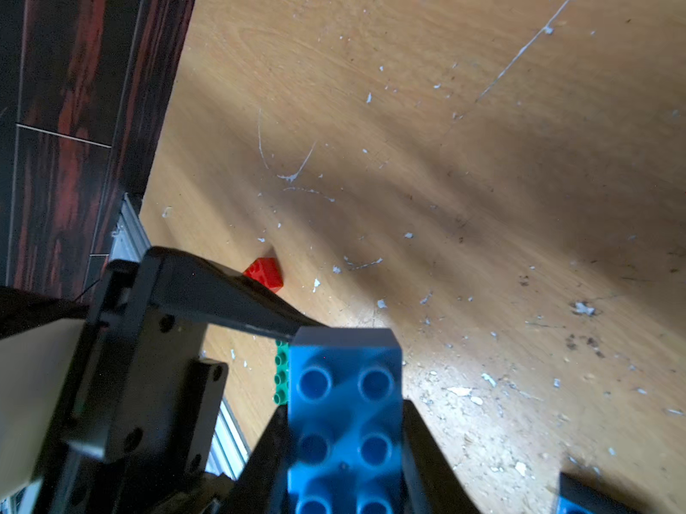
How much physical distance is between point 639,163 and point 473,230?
2.95 inches

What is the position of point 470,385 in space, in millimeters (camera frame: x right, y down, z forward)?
(78, 73, 180)

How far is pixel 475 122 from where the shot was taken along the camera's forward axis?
0.18m

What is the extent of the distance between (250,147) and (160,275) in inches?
9.70

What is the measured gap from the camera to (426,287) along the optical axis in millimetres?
196

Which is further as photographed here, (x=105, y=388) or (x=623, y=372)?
(x=623, y=372)

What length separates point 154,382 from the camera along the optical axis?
10.3cm

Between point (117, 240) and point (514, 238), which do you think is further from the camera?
point (117, 240)

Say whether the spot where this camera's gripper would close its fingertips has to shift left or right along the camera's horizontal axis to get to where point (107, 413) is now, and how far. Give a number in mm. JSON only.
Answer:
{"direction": "left", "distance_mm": 71}

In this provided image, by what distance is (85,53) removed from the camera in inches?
15.47

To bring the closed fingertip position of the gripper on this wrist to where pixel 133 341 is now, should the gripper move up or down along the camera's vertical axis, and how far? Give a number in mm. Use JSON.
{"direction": "up", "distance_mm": 25}

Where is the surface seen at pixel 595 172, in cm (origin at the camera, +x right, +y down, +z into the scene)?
(12.5, -3.9, 14.7)

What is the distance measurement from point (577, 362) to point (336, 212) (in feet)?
0.57

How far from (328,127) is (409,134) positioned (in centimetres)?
7.6

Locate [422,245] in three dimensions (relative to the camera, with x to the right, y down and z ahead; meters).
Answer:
(0.053, -0.007, 0.198)

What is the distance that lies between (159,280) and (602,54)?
0.723 feet

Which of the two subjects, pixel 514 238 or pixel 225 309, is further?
pixel 514 238

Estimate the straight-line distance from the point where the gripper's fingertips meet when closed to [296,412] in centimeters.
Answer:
3.2

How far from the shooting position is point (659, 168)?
0.440ft

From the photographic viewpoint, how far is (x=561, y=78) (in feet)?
0.51

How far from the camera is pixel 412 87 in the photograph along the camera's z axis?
20.2cm

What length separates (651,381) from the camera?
0.14 m

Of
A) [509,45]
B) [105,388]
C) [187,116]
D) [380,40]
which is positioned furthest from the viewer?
[187,116]

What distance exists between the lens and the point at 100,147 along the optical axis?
1.531ft

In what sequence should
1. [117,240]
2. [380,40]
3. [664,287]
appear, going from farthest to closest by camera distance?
[117,240]
[380,40]
[664,287]

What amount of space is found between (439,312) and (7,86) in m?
0.60

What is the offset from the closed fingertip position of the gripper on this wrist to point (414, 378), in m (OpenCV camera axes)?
(0.052, 0.027, 0.105)
